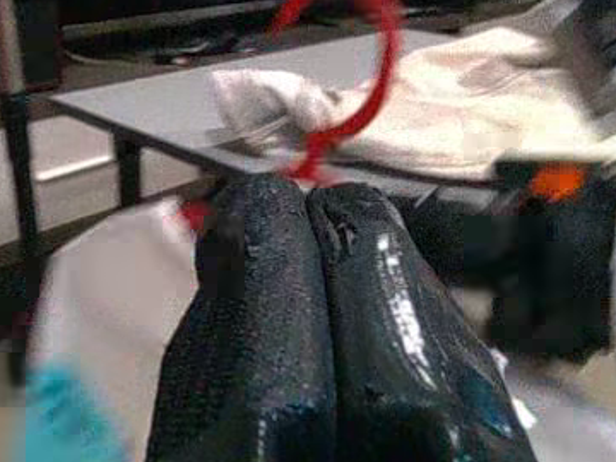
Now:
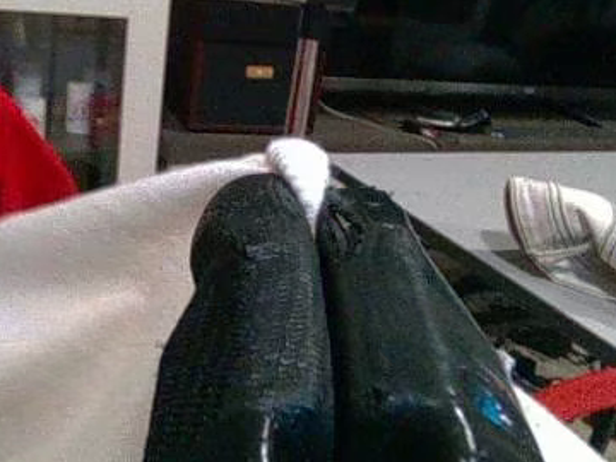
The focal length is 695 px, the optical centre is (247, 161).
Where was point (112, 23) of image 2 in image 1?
out of view
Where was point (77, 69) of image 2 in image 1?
out of view
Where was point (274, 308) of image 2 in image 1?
on the gripper
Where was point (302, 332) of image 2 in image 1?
on the gripper
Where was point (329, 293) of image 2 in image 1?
on the gripper
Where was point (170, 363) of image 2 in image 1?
on the gripper
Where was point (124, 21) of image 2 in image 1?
out of view
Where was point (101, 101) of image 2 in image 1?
out of view
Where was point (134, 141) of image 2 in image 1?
out of view
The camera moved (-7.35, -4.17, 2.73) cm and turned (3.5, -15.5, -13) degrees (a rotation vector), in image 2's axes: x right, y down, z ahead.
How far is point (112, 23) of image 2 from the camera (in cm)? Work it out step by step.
Match in image 1: out of view, so can't triangulate
Estimated depth ≈ 99.7 cm
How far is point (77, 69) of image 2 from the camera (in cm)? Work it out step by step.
Match in image 1: out of view, so can't triangulate
Estimated depth ≈ 103.1 cm
